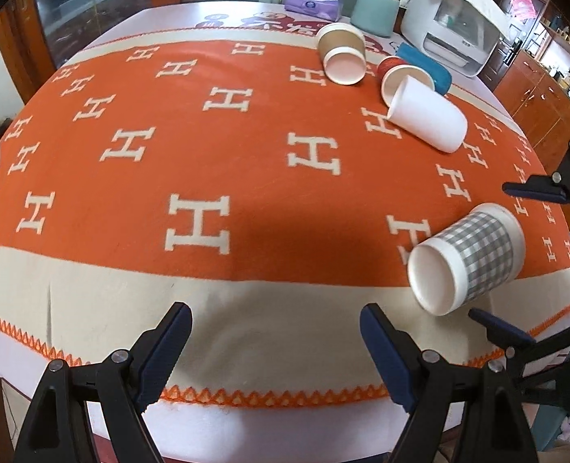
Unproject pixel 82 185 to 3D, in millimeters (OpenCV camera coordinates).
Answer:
(-181, -42, 167)

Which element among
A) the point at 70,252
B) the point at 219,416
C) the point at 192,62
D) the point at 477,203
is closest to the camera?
the point at 219,416

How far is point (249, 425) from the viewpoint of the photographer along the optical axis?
4.61 inches

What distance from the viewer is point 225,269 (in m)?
0.159

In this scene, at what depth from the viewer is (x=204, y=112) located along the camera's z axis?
22.1 centimetres

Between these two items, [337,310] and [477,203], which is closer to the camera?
[337,310]

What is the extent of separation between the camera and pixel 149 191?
0.573 feet

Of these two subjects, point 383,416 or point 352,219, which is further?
point 352,219

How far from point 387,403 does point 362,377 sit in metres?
0.031

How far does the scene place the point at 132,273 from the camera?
0.480 ft

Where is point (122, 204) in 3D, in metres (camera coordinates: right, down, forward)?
(-0.128, -0.022, 0.166)

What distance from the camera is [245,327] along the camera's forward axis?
0.145m

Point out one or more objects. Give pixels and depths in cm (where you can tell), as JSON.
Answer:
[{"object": "plain white cup", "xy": [427, 120], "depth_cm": 22.6}, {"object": "grey-and-white checked paper cup", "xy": [467, 257], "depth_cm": 13.9}, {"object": "brown cup", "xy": [342, 57], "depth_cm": 24.8}, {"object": "tissue box", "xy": [312, 4]}, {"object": "teal container", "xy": [376, 9]}, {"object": "white appliance", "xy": [453, 33]}]

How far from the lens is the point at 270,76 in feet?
0.877

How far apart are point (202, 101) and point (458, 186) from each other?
11.89 inches

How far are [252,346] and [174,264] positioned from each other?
0.242ft

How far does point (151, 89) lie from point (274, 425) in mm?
345

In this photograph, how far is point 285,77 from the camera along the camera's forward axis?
0.887ft
